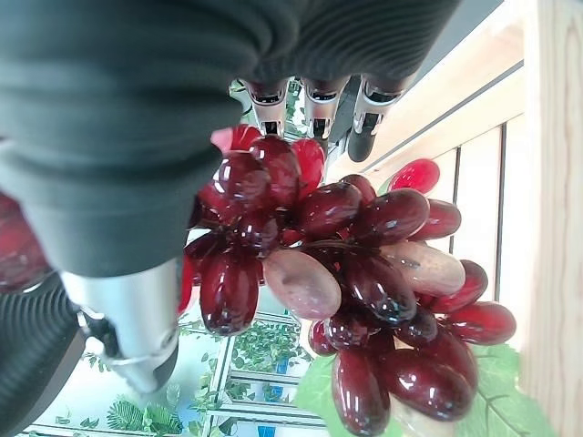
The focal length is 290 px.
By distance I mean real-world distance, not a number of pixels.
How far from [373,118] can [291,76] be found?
2.53 inches

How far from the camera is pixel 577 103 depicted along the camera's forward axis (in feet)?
0.537

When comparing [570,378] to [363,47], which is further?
[570,378]

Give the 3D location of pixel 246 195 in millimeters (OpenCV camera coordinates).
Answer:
(-10, -12, 93)

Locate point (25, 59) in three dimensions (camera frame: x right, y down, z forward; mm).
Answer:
(-31, -21, 35)

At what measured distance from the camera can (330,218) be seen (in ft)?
0.345

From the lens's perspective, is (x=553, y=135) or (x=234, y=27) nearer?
(x=234, y=27)

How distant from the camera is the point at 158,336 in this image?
7.3 centimetres

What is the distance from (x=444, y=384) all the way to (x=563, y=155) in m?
0.157

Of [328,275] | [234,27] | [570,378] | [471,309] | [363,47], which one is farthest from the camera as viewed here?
[570,378]

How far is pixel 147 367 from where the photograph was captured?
0.078 metres

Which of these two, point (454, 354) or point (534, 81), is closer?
point (454, 354)

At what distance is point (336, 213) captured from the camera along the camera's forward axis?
0.343ft

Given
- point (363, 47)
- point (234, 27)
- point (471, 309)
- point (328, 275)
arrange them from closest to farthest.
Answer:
1. point (234, 27)
2. point (363, 47)
3. point (328, 275)
4. point (471, 309)

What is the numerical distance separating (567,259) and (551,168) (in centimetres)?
5.2

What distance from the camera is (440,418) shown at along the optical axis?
0.099m

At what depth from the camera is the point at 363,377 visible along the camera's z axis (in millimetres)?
107

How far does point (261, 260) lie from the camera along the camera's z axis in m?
0.104

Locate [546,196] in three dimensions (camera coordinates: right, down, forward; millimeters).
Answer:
(151, -20, 162)

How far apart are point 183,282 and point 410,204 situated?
8.4 centimetres

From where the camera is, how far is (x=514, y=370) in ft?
0.517

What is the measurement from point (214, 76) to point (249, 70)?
0.042 ft

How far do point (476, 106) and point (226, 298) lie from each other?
0.352 m
